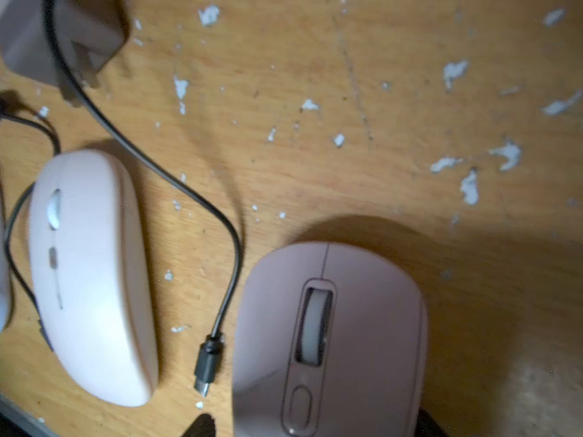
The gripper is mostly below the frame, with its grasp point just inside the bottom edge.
### What left-right and up-down translation of the end effector aligns it with the pink wireless mouse seen at (328, 345), leaving depth alone?
Right: 0.006 m, up: 0.034 m

